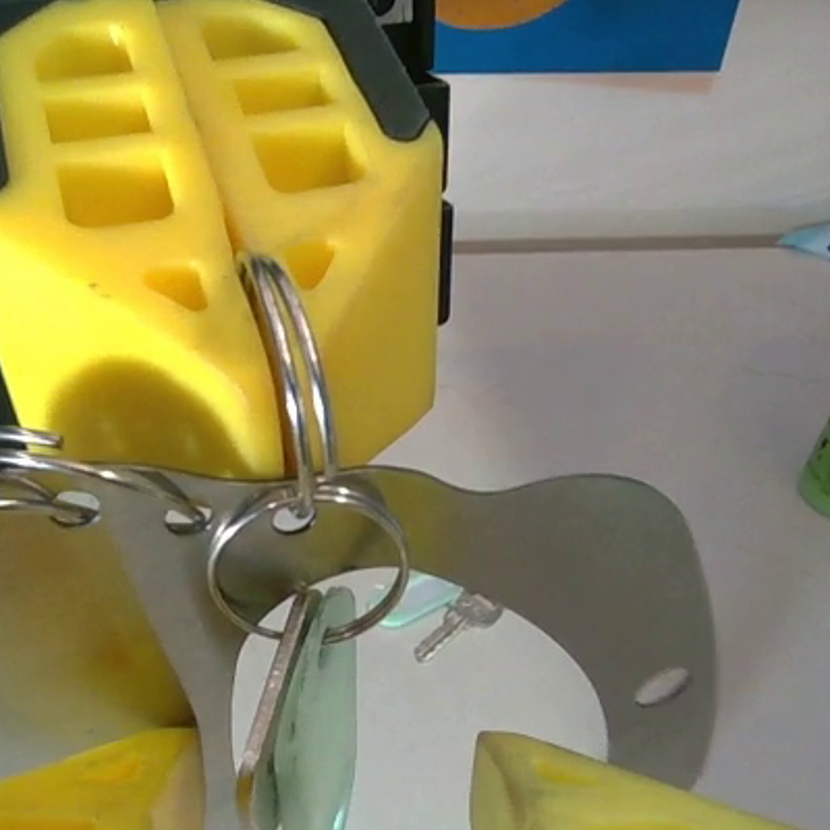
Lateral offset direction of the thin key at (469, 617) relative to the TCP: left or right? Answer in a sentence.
With respect to the fingers, the thin key at (469, 617) is located on the right.
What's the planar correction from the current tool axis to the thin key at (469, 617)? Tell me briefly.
The gripper should go 0.06 m right and 0.15 m down.
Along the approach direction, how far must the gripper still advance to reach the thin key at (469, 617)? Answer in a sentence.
The approach depth from the fingertips to the thin key at (469, 617) is about 0.23 m.
